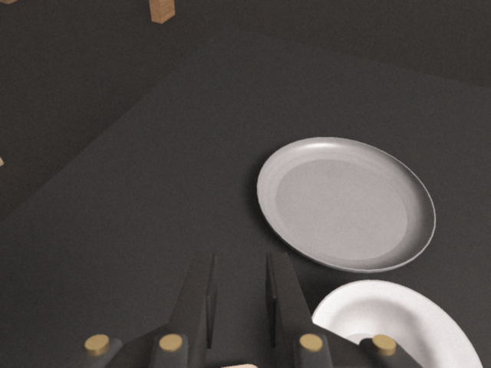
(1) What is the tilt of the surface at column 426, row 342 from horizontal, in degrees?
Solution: ~56 degrees
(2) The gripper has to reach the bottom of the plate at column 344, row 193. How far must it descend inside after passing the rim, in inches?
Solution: ~0.7 inches
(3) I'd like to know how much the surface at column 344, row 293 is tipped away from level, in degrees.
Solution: ~82 degrees
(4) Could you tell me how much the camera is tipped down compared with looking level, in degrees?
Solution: ~46 degrees
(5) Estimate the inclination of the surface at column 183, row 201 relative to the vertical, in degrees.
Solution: ~90 degrees
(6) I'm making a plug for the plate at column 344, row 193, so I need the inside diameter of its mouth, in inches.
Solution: ~8.0 inches
